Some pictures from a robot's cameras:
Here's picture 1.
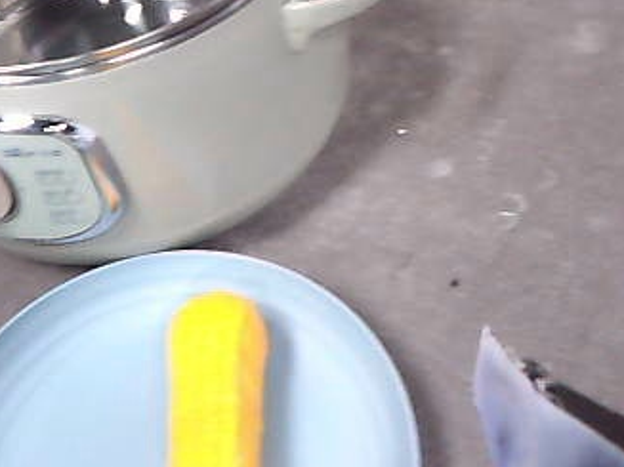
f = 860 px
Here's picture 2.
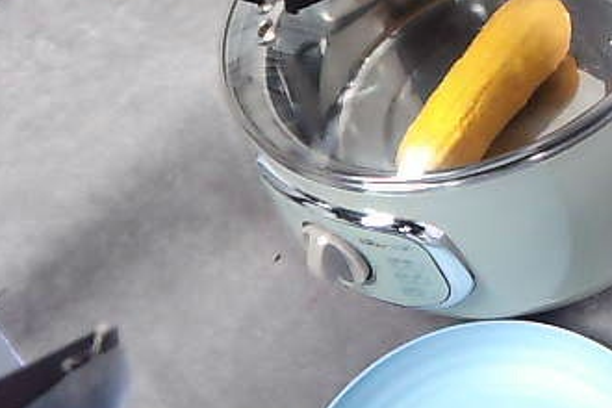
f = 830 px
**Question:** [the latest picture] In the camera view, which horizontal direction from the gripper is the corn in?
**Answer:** right

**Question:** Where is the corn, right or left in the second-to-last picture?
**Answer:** left

